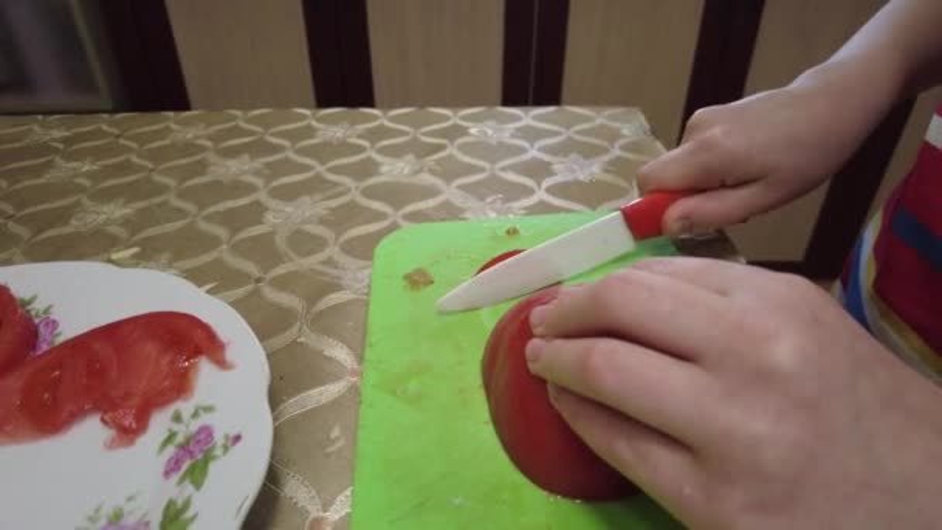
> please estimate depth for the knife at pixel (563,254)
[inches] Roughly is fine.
13 inches
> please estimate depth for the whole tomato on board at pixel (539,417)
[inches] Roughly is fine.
10 inches
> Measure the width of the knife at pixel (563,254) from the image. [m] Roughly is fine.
0.02 metres
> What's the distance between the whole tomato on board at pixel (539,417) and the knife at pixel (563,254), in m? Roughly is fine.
0.09 metres
